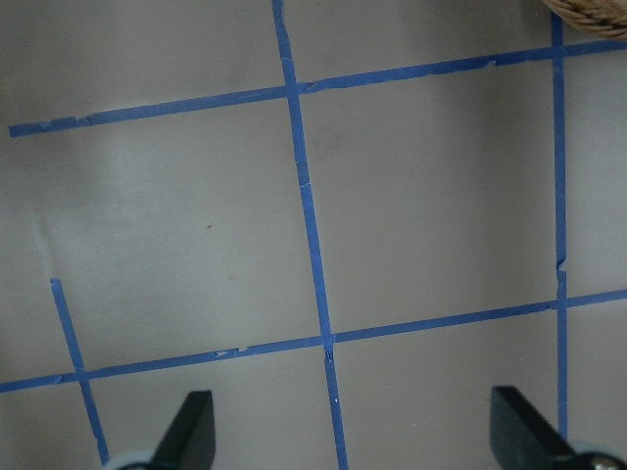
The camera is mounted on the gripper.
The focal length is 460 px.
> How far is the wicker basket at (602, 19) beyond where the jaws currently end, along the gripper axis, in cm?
19.0 centimeters.
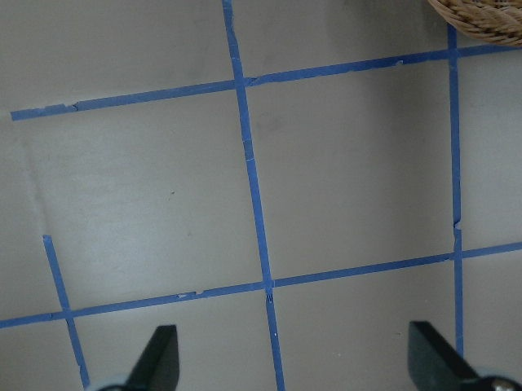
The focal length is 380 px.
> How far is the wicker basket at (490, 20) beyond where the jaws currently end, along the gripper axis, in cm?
21.9 centimeters.
